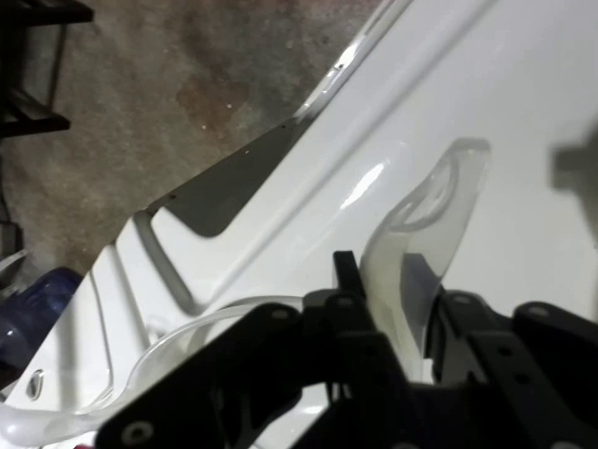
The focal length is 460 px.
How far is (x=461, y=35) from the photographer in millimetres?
219

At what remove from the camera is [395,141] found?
0.820 feet

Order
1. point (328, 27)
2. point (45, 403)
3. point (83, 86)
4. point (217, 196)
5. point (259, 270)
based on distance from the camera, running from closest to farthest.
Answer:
1. point (259, 270)
2. point (217, 196)
3. point (45, 403)
4. point (328, 27)
5. point (83, 86)

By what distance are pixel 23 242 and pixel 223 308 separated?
2.242 meters

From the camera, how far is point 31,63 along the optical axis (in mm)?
1639

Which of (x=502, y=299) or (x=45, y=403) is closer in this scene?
(x=502, y=299)

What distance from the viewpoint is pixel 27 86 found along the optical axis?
170.0 cm

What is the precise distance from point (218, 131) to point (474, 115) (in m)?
1.298

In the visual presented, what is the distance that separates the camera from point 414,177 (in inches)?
9.90

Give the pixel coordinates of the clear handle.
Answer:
(427, 242)

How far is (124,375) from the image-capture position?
0.493 m

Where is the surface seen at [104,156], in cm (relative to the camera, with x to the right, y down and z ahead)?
(-72.5, -25.4, 170.5)

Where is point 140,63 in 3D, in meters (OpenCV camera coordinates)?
(-0.502, -0.509, 1.454)

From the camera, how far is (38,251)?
2.192 meters

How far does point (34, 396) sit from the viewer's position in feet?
2.325

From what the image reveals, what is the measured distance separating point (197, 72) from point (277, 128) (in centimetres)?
75.1

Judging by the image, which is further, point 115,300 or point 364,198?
point 115,300

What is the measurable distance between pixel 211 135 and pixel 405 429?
1464 millimetres
